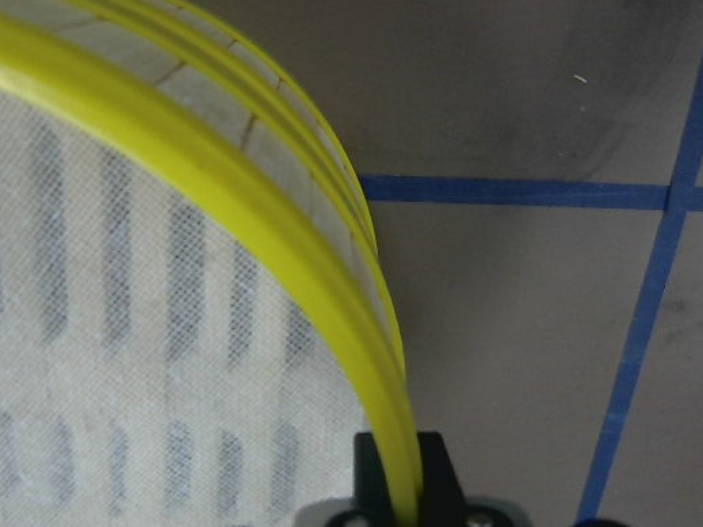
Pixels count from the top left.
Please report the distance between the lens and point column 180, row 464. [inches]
6.3 inches.
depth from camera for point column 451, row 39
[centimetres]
20.7 centimetres.
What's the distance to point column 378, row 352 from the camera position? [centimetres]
11.4 centimetres.
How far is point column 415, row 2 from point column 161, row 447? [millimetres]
154 millimetres.
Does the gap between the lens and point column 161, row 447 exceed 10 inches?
No.
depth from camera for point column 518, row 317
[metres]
0.256 metres.
